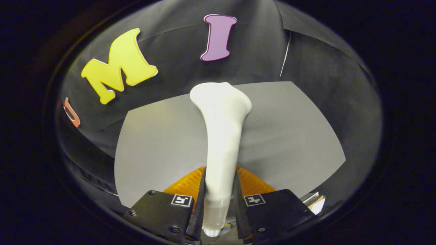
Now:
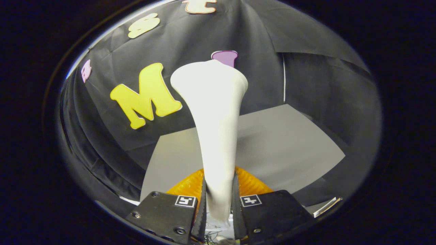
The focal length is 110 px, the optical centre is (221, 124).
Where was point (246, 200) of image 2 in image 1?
on the gripper
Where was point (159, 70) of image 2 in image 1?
[134, 36]
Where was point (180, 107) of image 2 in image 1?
[156, 72]
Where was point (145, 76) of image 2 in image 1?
[118, 44]
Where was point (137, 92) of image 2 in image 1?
[107, 62]
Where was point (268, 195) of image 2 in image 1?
on the gripper
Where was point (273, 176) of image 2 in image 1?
[274, 183]
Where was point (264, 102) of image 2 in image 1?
[256, 75]
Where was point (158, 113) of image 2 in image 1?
[129, 82]
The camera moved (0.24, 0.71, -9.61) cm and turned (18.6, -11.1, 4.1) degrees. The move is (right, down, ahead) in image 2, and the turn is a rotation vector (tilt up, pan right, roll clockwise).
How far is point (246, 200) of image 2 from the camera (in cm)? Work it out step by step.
Match in image 1: it moves with the camera, so can't triangulate
Depth: about 6.0 cm
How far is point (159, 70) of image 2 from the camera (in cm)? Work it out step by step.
Match in image 1: (134, 36)
Lens distortion: too large to triangulate
Depth: about 39.1 cm
